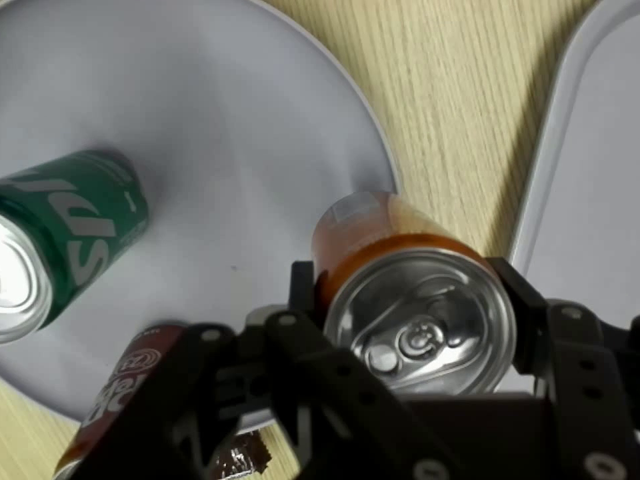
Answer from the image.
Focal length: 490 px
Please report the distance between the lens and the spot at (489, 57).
About 25.9 cm
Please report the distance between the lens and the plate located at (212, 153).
About 26.5 cm
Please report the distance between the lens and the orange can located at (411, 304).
About 14.4 cm
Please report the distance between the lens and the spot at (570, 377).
About 9.6 cm
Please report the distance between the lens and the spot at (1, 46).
About 24.2 cm
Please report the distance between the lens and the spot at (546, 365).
About 10.8 cm
